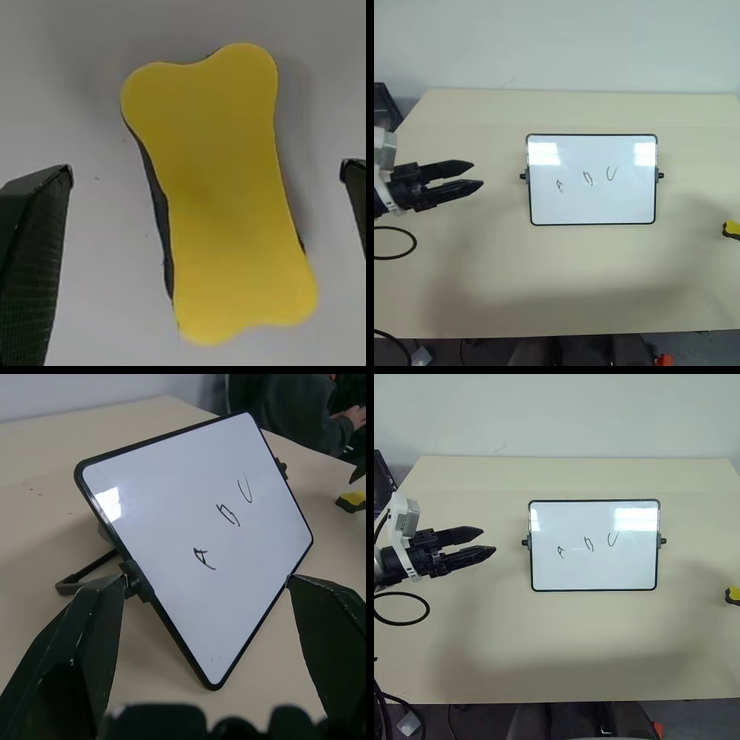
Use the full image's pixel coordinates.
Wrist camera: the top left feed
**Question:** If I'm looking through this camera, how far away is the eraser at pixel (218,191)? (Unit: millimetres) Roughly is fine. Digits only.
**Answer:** 121

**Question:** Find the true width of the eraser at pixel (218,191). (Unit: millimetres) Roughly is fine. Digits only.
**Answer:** 32

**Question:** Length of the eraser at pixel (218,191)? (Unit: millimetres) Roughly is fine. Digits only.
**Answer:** 65

